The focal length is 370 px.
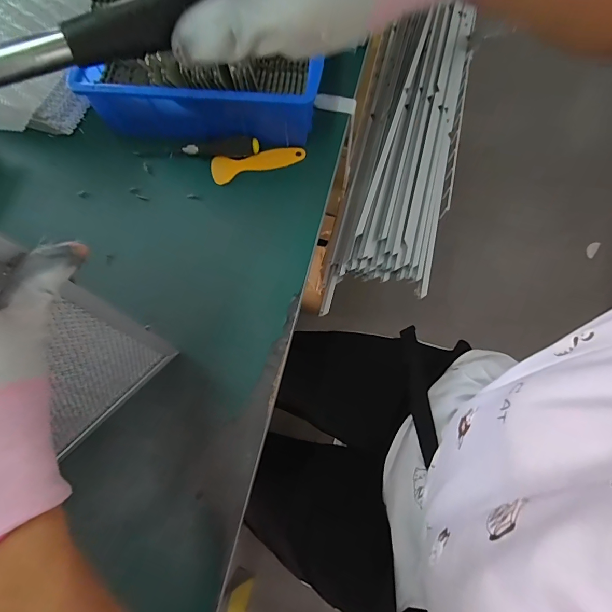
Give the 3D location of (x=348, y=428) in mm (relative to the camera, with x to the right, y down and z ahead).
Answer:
(65, 184, 560)

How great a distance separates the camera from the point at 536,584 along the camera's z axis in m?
0.179

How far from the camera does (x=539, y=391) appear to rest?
0.854 ft

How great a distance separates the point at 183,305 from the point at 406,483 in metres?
0.352

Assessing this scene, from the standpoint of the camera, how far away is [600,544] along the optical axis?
165mm

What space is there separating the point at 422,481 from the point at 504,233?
115.1cm

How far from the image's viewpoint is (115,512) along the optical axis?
13.99 inches

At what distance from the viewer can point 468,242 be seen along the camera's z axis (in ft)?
4.497

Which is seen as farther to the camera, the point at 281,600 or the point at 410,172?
the point at 281,600

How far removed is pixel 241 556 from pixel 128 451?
758 mm

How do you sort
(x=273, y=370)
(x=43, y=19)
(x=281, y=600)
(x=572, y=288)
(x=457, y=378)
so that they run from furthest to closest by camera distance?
1. (x=572, y=288)
2. (x=281, y=600)
3. (x=43, y=19)
4. (x=457, y=378)
5. (x=273, y=370)

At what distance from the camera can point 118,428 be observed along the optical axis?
37.6cm

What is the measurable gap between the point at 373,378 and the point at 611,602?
0.411 meters

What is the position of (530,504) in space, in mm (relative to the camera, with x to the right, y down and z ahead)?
(125, 111, 207)

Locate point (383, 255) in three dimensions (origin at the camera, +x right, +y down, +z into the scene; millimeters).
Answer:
(127, -83, 611)

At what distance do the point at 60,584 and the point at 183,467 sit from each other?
0.214 m

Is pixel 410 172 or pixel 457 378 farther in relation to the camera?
pixel 410 172

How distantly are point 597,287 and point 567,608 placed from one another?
144.9 cm

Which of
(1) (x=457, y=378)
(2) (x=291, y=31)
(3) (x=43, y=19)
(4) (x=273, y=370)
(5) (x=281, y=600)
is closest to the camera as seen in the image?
(2) (x=291, y=31)

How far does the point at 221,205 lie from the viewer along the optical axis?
48.7 cm

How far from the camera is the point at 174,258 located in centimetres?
48.5

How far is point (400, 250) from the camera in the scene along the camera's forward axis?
61.0cm

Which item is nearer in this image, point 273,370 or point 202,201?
point 273,370
